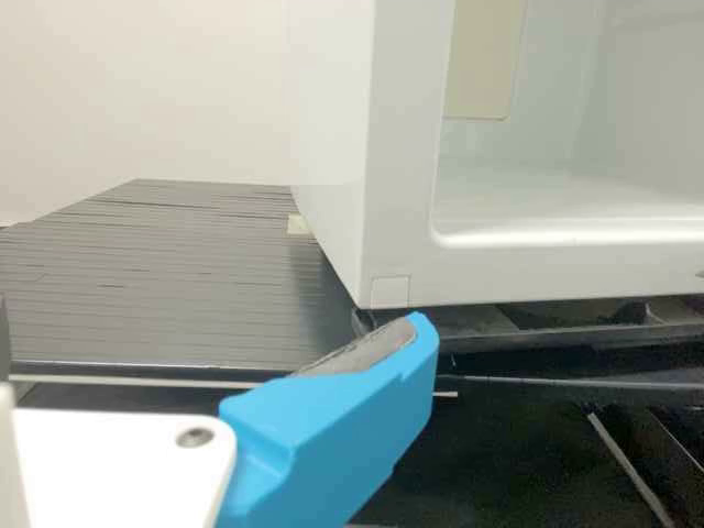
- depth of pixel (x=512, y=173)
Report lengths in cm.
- About 45.6 cm from the camera.
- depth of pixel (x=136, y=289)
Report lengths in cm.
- Somewhere near 34.1 cm.
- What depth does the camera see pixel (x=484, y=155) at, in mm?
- It's roughly 506 mm from the lens.
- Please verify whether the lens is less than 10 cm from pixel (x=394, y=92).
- No
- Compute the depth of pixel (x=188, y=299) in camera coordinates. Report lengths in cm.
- Roughly 32.9 cm.
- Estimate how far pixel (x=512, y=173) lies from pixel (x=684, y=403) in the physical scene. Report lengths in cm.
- It comes to 25.4 cm.
